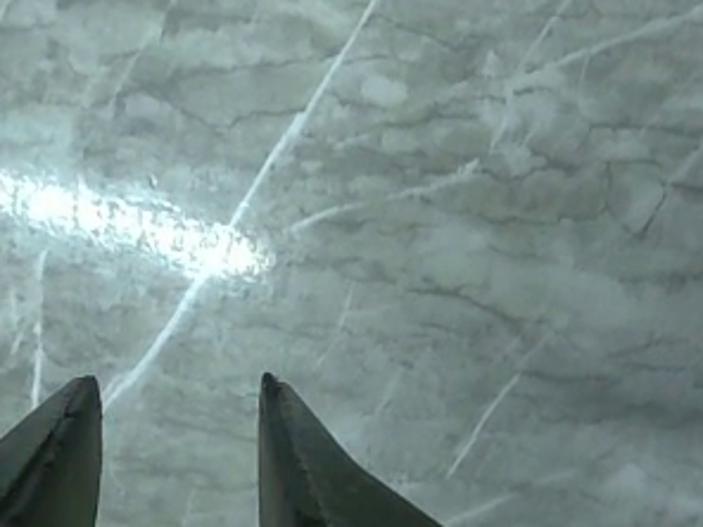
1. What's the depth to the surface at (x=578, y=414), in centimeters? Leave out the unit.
22.5
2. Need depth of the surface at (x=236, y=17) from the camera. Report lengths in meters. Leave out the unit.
0.215
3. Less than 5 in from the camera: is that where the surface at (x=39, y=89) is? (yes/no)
no
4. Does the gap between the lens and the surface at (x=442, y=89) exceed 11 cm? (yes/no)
yes
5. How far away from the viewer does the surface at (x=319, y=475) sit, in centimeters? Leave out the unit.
10.1
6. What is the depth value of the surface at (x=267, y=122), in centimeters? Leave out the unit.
21.9
